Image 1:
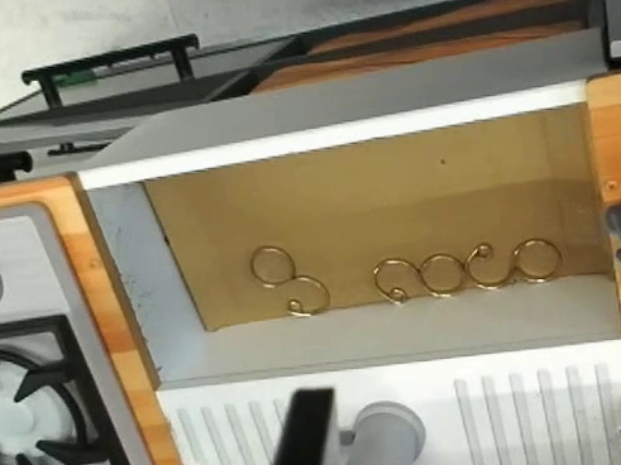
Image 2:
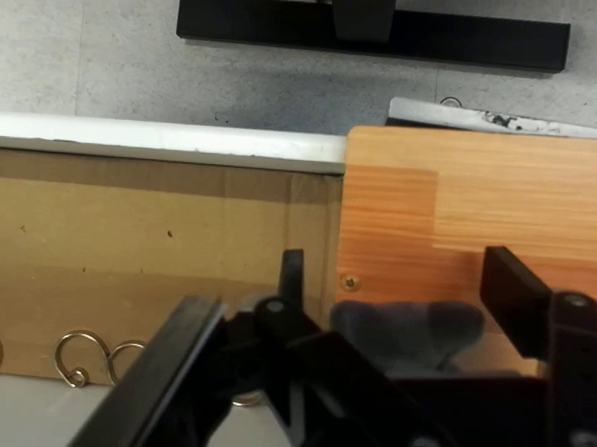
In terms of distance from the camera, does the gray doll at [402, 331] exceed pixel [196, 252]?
Nope.
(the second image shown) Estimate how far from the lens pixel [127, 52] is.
About 82.5 cm.
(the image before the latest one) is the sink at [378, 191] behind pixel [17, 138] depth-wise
Nope.
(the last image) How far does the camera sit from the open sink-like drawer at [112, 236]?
Looks like 30.5 cm.
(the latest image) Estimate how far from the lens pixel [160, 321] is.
Roughly 30.7 cm.
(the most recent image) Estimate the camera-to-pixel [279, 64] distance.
78.7 cm from the camera.
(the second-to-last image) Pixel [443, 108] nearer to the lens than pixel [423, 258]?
Yep.
